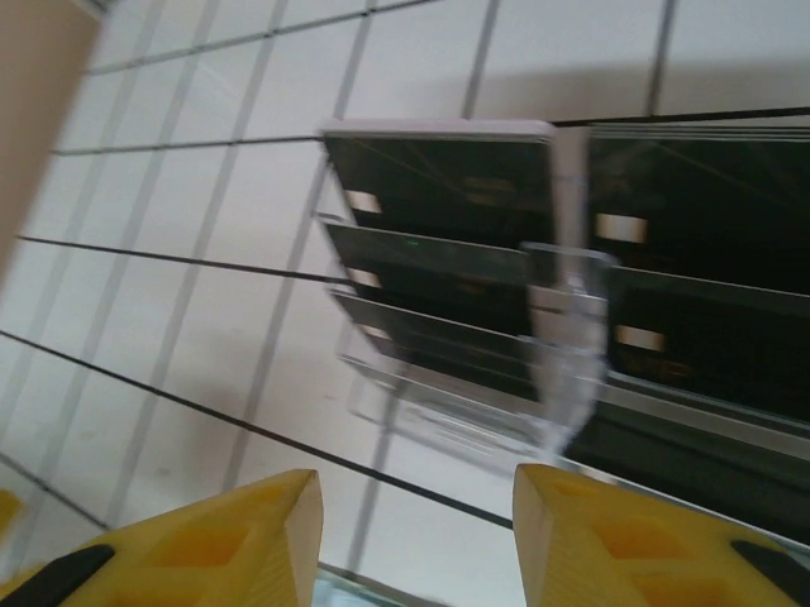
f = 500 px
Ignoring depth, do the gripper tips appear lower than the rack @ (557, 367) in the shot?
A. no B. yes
B
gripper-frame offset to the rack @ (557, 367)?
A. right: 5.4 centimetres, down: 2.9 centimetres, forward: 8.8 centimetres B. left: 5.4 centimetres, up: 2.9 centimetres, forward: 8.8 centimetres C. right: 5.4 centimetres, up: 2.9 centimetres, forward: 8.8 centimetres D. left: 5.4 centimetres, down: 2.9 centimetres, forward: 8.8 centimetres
A
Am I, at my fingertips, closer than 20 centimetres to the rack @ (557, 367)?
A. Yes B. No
A
